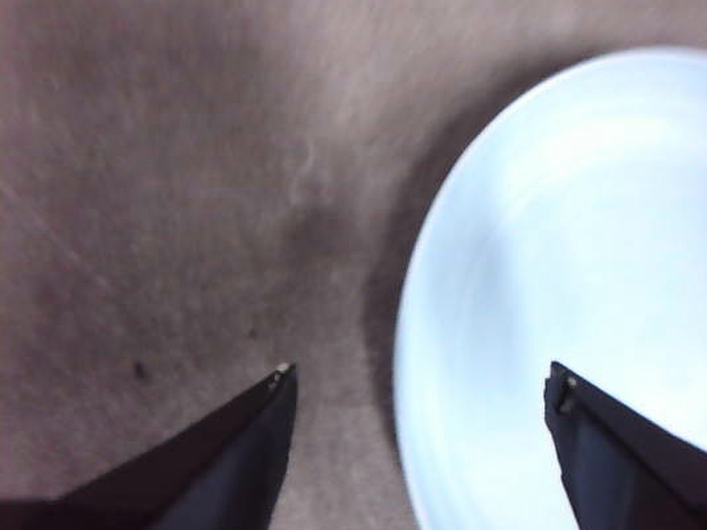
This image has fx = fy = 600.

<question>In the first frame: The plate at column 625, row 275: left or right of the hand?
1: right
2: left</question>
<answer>1</answer>
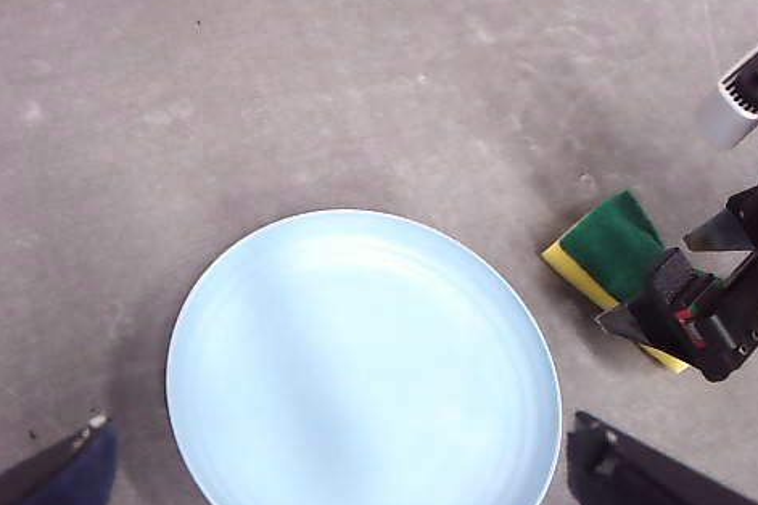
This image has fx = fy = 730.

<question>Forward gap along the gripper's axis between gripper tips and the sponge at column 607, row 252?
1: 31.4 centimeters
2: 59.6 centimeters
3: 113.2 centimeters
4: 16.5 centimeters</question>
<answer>1</answer>
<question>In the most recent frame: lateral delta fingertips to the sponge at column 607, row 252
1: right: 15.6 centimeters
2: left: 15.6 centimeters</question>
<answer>1</answer>
